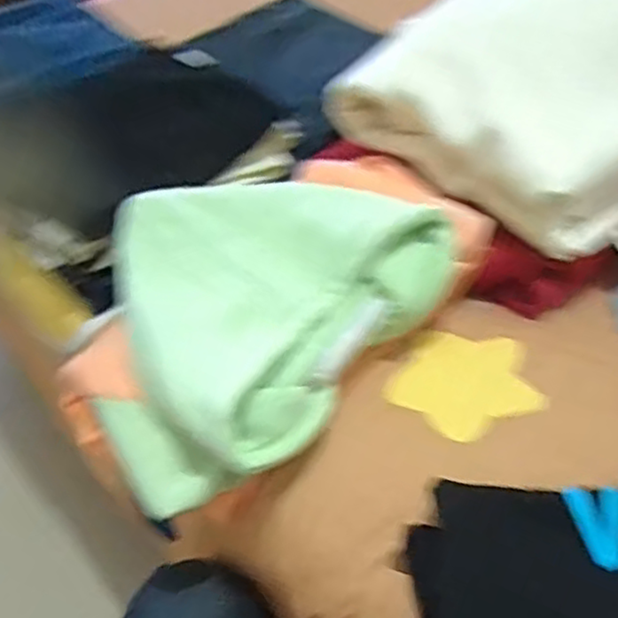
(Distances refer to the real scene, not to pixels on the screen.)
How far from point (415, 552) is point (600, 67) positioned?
0.41 m

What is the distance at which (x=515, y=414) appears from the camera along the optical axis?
54.2 centimetres

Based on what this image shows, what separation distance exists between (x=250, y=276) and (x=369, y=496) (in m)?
0.18

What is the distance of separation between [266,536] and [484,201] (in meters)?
0.32

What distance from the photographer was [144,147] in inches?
30.84

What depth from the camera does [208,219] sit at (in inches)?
21.68

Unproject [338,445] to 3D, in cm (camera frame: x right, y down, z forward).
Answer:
(2.1, 10.2, 50.9)

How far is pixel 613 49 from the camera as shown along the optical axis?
0.59 metres

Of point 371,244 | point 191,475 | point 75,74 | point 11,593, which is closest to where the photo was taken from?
point 191,475

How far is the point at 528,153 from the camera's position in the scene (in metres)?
0.57

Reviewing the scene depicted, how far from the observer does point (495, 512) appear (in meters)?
0.43

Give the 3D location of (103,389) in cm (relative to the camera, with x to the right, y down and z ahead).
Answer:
(-16.8, 6.9, 57.1)

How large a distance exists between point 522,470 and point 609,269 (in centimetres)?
20.5

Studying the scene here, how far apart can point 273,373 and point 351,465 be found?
87 mm

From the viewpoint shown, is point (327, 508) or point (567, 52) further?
point (567, 52)

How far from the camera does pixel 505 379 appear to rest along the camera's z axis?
0.56 m

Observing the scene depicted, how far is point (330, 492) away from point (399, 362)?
0.417 feet

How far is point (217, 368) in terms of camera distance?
493 millimetres

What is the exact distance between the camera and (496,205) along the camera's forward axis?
585 millimetres

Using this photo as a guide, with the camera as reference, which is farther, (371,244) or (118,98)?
(118,98)

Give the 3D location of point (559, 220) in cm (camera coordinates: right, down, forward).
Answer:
(19.7, -6.6, 57.6)

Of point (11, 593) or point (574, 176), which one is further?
point (11, 593)

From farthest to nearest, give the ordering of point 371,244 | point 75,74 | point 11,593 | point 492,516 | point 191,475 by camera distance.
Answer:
1. point 11,593
2. point 75,74
3. point 371,244
4. point 191,475
5. point 492,516
